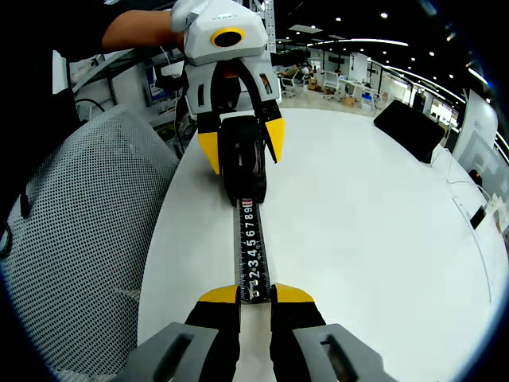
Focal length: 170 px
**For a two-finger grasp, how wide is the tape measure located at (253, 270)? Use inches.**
0.9 inches

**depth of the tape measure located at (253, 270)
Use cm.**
12.9 centimetres

